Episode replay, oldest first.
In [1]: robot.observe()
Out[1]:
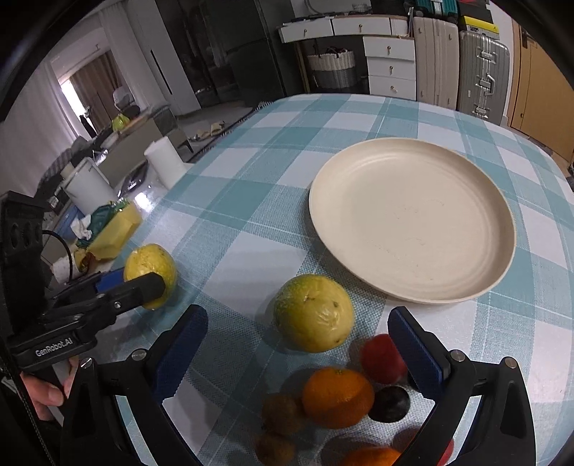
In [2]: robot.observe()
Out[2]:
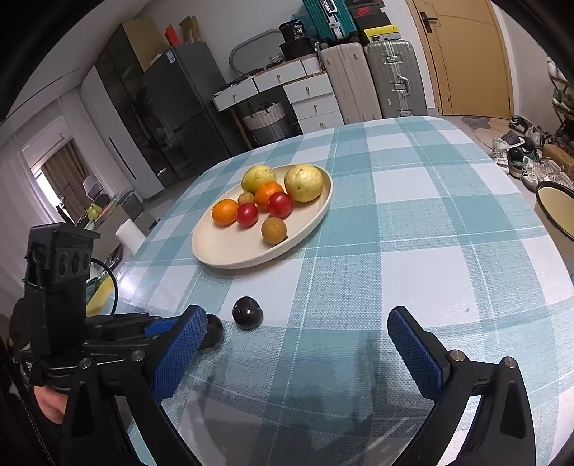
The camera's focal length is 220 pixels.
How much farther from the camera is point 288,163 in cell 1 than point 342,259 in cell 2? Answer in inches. 2.9 in
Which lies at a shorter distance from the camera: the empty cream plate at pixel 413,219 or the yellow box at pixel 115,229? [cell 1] the empty cream plate
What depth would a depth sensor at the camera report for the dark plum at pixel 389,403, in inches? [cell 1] 3.6 in
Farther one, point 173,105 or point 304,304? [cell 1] point 173,105
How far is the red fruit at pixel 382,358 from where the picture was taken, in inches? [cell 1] 4.2 in
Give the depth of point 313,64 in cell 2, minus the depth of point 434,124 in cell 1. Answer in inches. 35.1 in
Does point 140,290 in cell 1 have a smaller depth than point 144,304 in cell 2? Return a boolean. true
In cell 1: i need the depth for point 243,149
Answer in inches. 12.9 in
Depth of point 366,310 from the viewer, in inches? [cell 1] 5.9 in
